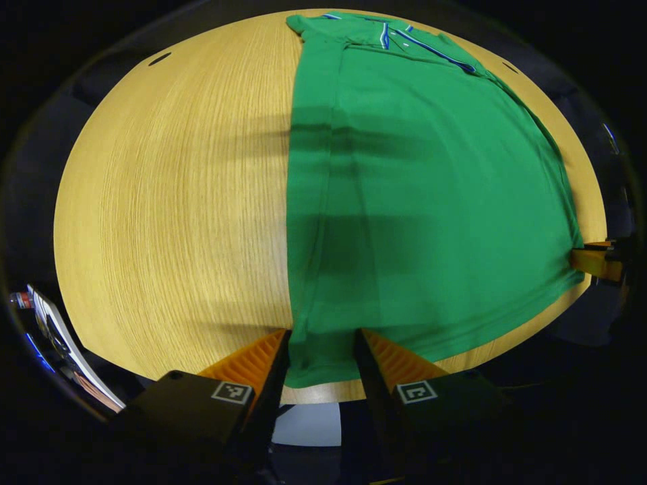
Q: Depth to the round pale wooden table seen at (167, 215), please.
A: Roughly 14 cm
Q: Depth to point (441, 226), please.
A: Roughly 14 cm
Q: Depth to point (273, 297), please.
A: Roughly 15 cm
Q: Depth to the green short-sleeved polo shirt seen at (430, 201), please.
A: Roughly 14 cm
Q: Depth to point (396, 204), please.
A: Roughly 14 cm
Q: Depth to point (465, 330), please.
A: Roughly 14 cm
